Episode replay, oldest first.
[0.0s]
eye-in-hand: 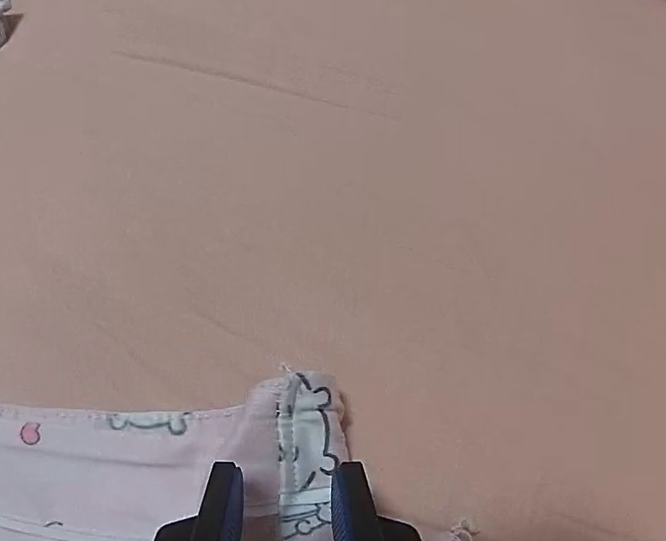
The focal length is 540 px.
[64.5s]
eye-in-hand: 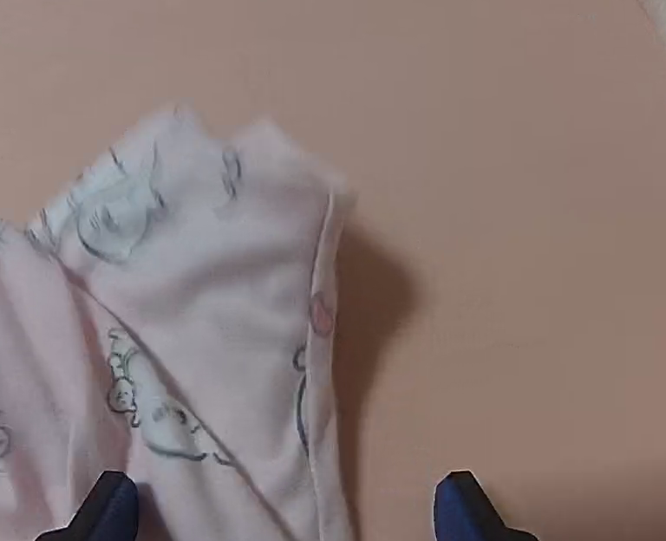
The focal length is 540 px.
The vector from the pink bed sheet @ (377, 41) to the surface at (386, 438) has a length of 206mm.
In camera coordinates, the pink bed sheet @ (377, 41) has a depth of 270mm.
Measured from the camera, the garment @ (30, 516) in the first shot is 129mm away.
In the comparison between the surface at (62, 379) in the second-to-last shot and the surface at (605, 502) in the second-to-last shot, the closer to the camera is the surface at (605, 502) in the second-to-last shot.
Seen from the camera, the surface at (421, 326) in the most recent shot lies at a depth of 179mm.
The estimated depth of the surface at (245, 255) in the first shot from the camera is 178mm.
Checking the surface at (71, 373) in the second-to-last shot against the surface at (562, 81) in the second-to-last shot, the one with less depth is the surface at (71, 373) in the second-to-last shot.
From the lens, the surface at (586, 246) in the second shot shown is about 184mm away.
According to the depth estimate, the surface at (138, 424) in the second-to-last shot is 146mm from the camera.
